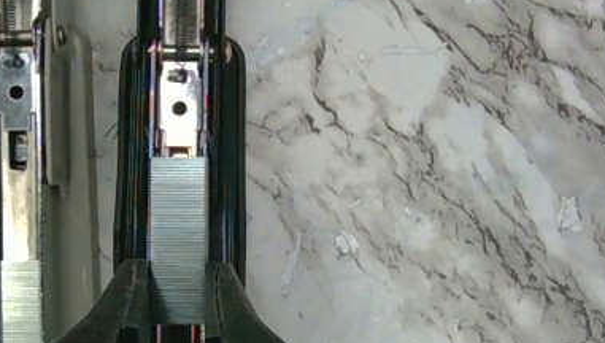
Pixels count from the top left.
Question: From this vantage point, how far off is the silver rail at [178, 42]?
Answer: 18.3 cm

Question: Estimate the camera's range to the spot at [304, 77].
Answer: 21.4 cm

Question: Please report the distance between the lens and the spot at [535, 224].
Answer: 22.2 cm

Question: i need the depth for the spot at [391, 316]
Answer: 21.7 cm

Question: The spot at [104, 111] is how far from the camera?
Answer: 20.7 cm

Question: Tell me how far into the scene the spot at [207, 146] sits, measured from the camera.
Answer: 18.4 cm

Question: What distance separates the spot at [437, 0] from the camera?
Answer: 21.9 cm

